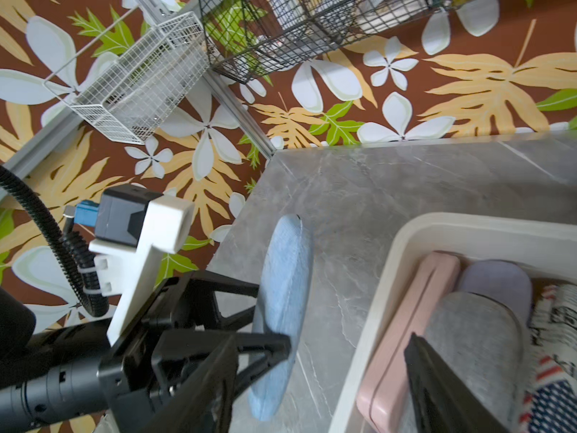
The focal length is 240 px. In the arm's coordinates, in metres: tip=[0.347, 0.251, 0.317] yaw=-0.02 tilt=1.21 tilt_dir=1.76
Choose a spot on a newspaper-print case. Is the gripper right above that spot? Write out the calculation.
Newspaper-print case: at (572, 355)
Going straight down, the gripper lands at: (397, 392)
Offset right in the image ≈ 0.117 m
Offset up in the image ≈ 0.017 m
Image right, in the arm's axes = (cos(yaw), sin(yaw)) = (cos(-0.02), sin(-0.02)) = (1.000, -0.020)
Image up, in the arm's axes = (-sin(yaw), cos(yaw)) = (0.020, 1.000)
Move = offset right × image right + offset up × image up = 0.117 × (1.000, -0.020) + 0.017 × (0.020, 1.000) = (0.117, 0.015) m
Target = tip + move = (0.347, 0.251) + (0.117, 0.015) = (0.464, 0.266) m
Distance to move = √(0.117² + 0.015²) = 0.118 m
Lined up (within 0.02 m)? 0.118 ≥ 0.02, so no
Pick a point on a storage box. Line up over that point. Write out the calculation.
Storage box: at (495, 228)
Going straight down, the gripper lands at: (397, 392)
Offset right in the image ≈ 0.106 m
Offset up in the image ≈ 0.106 m
Image right, in the arm's axes = (cos(yaw), sin(yaw)) = (cos(-0.02), sin(-0.02)) = (1.000, -0.020)
Image up, in the arm's axes = (-sin(yaw), cos(yaw)) = (0.020, 1.000)
Move = offset right × image right + offset up × image up = 0.106 × (1.000, -0.020) + 0.106 × (0.020, 1.000) = (0.108, 0.104) m
Target = tip + move = (0.347, 0.251) + (0.108, 0.104) = (0.455, 0.355) m
Distance to move = √(0.108² + 0.104²) = 0.150 m
Lined up before the move (within 0.02 m)? 0.150 ≥ 0.02, so no
